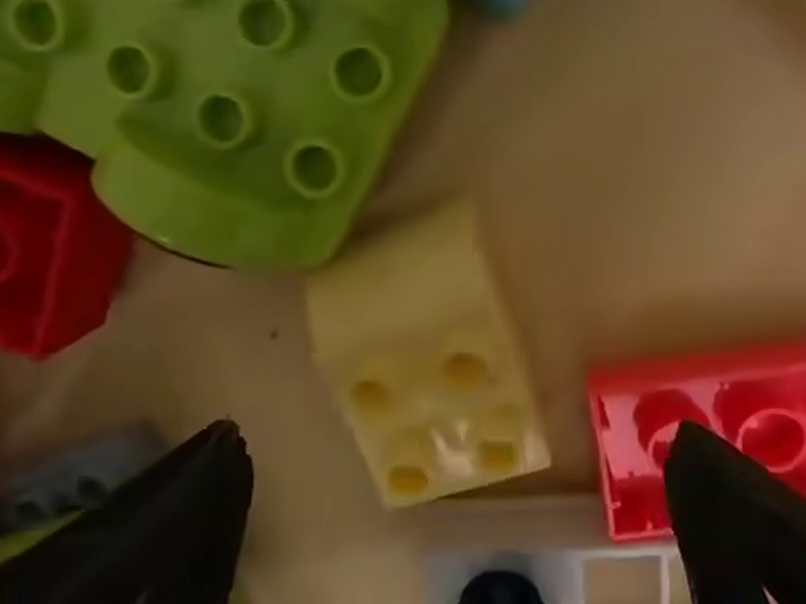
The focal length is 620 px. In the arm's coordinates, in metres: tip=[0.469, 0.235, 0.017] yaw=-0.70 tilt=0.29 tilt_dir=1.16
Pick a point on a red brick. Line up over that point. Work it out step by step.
Red brick: pixel (15, 240)
Spot straight below the gripper: (461, 408)
Error right in the picture ≈ -0.074 m
Error up in the picture ≈ 0.030 m
Picture right, in the arm's axes = (cos(yaw), sin(yaw)) = (cos(-0.70), sin(-0.70)) = (0.765, -0.644)
Picture up, in the arm's axes = (-sin(yaw), cos(yaw)) = (0.644, 0.765)
Move = error right * picture right + error up * picture up = -0.074 * (0.765, -0.644) + 0.030 * (0.644, 0.765) = (-0.037, 0.071) m
Target = tip + move = (0.469, 0.235) + (-0.037, 0.071) = (0.432, 0.306) m
Distance to move = sqrt((-0.037)^2 + 0.071^2) = 0.080 m
Lined up before moving (within 0.02 m)? 0.080 >= 0.02, so no
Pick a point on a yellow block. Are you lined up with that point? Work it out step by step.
Yellow block: pixel (430, 361)
Spot straight below the gripper: (461, 408)
Error right in the picture ≈ -0.006 m
Error up in the picture ≈ 0.008 m
Picture right, in the arm's axes = (cos(yaw), sin(yaw)) = (cos(-0.70), sin(-0.70)) = (0.765, -0.644)
Picture up, in the arm's axes = (-sin(yaw), cos(yaw)) = (0.644, 0.765)
Move = error right * picture right + error up * picture up = -0.006 * (0.765, -0.644) + 0.008 * (0.644, 0.765) = (0.001, 0.010) m
Target = tip + move = (0.469, 0.235) + (0.001, 0.010) = (0.470, 0.245) m
Distance to move = sqrt(0.001^2 + 0.010^2) = 0.010 m
Lined up (within 0.02 m)? 0.010 < 0.02, so yes
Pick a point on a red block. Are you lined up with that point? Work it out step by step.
Red block: pixel (771, 425)
Spot straight below the gripper: (461, 408)
Error right in the picture ≈ 0.056 m
Error up in the picture ≈ -0.004 m
Picture right, in the arm's axes = (cos(yaw), sin(yaw)) = (cos(-0.70), sin(-0.70)) = (0.765, -0.644)
Picture up, in the arm's axes = (-sin(yaw), cos(yaw)) = (0.644, 0.765)
Move = error right * picture right + error up * picture up = 0.056 * (0.765, -0.644) + (-0.004) * (0.644, 0.765) = (0.040, -0.039) m
Target = tip + move = (0.469, 0.235) + (0.040, -0.039) = (0.509, 0.196) m
Distance to move = sqrt(0.040^2 + (-0.039)^2) = 0.056 m
Lined up (within 0.02 m)? 0.056 >= 0.02, so no
